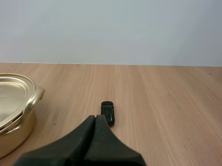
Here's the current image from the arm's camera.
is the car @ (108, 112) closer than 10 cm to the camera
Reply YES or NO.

NO

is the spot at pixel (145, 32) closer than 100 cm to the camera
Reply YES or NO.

YES

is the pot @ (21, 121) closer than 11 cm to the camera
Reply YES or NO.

NO

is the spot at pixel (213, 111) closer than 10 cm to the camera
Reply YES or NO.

NO

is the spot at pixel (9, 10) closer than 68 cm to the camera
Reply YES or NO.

YES

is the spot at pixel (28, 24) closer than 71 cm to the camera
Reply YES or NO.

YES

